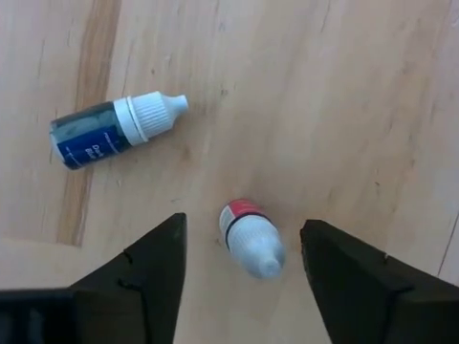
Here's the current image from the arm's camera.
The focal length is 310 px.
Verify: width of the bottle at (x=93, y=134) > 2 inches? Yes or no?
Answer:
No
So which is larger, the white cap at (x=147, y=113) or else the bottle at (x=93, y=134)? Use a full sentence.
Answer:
Looking at the white cap at (x=147, y=113) and the bottle at (x=93, y=134), the one that is larger in reality is the bottle.
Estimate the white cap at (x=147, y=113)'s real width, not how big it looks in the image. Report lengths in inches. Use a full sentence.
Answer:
The white cap at (x=147, y=113) is approximately 0.6 inches in width.
